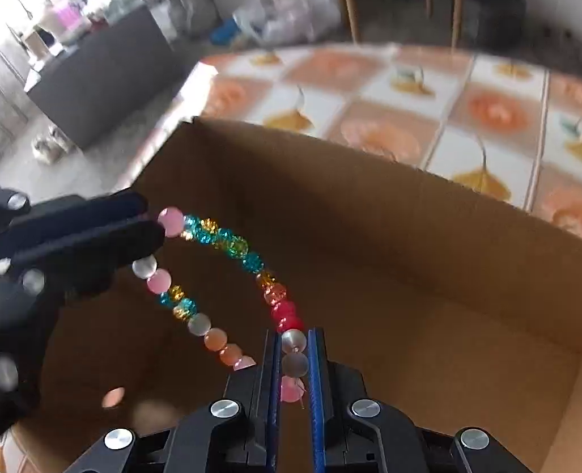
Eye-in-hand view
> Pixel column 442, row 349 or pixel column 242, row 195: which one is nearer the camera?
Pixel column 442, row 349.
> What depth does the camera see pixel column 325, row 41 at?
About 125.6 centimeters.
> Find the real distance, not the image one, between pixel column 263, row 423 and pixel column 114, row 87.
About 144.8 centimeters.
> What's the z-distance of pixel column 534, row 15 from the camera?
About 103.3 centimeters.
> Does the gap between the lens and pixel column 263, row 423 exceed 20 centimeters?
Nope.
